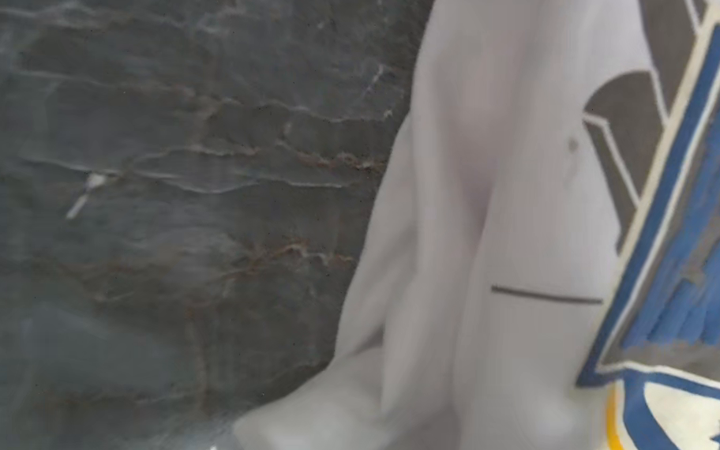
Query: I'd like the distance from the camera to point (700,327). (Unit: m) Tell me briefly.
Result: It's 0.10 meters away.
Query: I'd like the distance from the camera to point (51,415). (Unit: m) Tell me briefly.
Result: It's 0.11 meters away.
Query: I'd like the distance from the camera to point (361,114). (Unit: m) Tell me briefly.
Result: It's 0.12 meters away.
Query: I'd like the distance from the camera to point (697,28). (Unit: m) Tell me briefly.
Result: It's 0.08 meters away.
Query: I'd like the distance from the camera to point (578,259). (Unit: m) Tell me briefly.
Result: It's 0.08 meters away.
